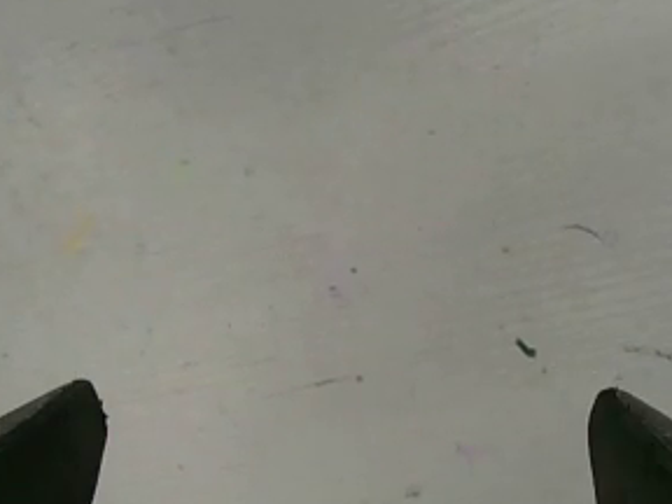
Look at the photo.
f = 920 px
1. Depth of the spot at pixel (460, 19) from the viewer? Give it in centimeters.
28.5
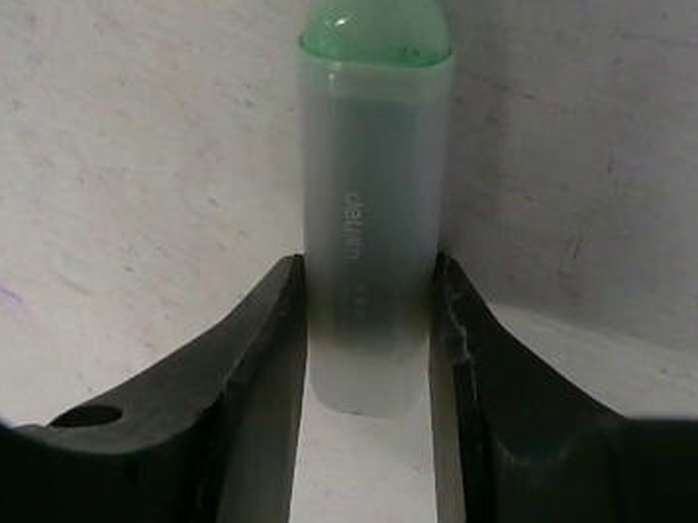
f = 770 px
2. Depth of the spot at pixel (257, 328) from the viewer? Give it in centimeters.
10.8
